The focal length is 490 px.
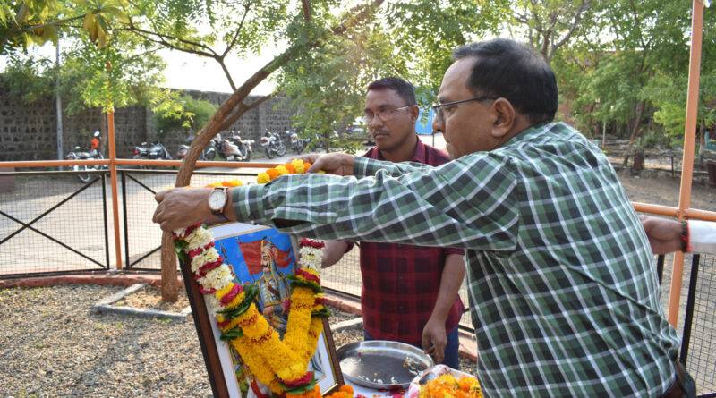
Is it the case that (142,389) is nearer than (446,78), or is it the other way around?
(446,78)

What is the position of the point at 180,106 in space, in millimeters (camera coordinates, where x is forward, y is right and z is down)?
(5195, -1883, -977)

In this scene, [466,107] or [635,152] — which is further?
[635,152]

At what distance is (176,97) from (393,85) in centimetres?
339

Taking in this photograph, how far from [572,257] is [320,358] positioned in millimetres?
1131

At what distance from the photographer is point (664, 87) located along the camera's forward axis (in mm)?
13336

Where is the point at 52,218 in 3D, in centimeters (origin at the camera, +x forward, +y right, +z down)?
(715, -446, 29)

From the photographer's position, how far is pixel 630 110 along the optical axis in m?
15.6

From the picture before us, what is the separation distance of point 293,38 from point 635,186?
13.4 m

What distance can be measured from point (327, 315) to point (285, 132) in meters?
23.5

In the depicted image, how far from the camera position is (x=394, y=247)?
247 centimetres

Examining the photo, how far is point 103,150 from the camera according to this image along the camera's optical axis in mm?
15672

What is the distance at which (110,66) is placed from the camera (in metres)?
4.49

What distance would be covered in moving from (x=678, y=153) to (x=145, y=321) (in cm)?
1888

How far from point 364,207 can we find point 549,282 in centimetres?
47

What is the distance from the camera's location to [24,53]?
311 centimetres

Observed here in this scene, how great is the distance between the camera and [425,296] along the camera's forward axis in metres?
2.50

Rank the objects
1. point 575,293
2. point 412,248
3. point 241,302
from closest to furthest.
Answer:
point 575,293 → point 241,302 → point 412,248

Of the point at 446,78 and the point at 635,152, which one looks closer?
the point at 446,78

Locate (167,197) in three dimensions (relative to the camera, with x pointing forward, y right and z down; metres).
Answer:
(1.29, -0.50, 0.00)

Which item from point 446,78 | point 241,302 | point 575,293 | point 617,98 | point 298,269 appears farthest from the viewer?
point 617,98

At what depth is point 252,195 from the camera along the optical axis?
4.04 ft

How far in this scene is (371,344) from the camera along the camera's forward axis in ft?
7.31
